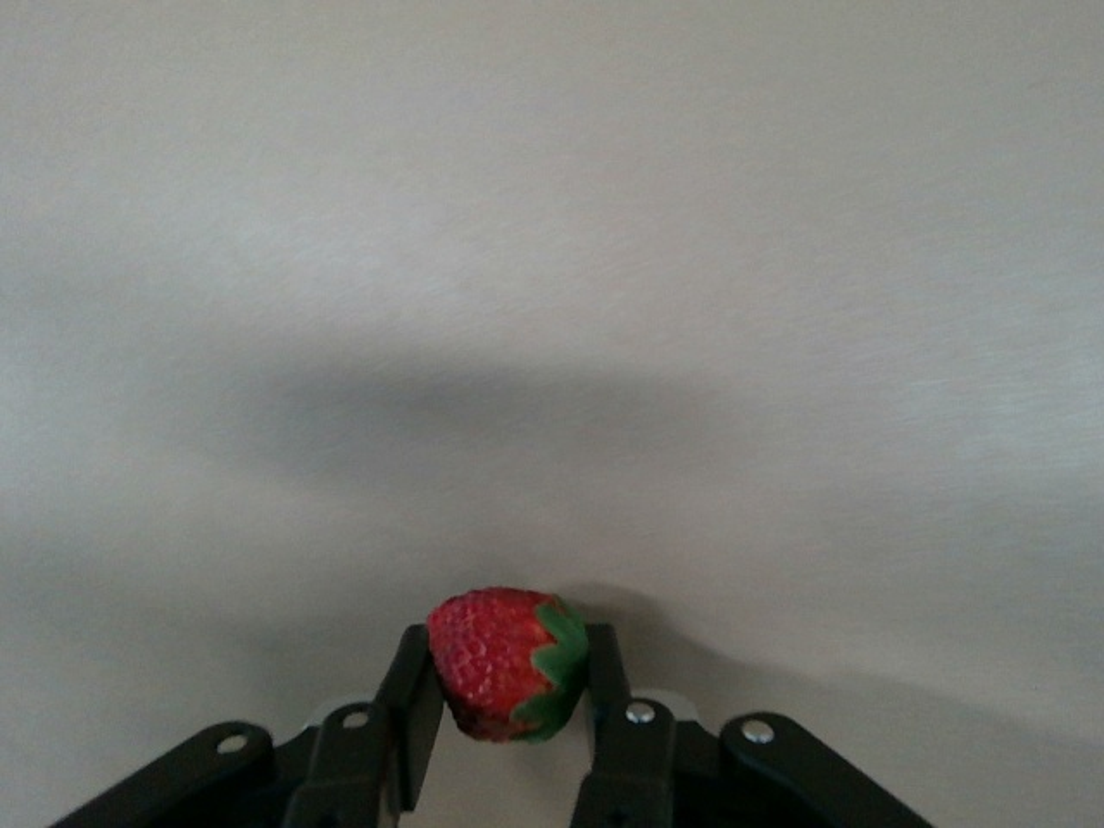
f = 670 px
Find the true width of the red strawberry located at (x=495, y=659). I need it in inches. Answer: Approximately 1.3 in
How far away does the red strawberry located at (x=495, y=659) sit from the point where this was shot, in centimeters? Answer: Approximately 13.5 cm
